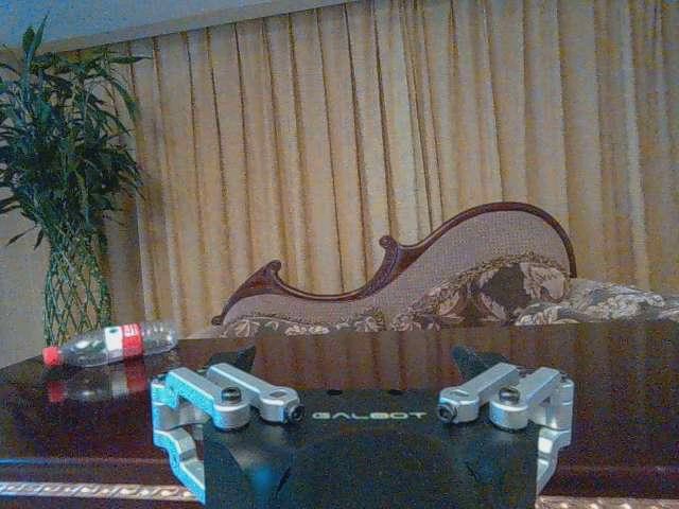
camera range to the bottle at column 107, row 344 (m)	0.71
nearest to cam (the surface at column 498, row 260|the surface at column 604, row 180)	surface at column 498, row 260
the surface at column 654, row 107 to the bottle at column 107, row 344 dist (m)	2.76
